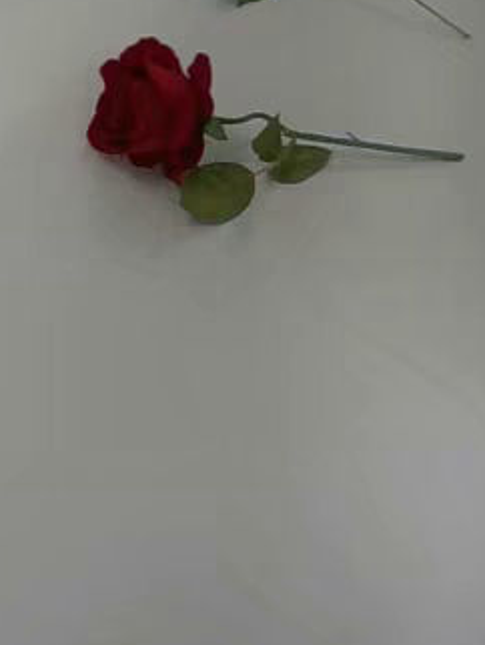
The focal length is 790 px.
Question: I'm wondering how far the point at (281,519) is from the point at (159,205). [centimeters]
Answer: 21 cm.

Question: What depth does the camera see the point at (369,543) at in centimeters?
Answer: 47 cm.

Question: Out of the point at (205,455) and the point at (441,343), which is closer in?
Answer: The point at (205,455).

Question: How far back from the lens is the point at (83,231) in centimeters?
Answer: 49 cm.

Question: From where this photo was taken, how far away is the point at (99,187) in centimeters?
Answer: 51 cm.

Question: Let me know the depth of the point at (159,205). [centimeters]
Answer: 52 cm.

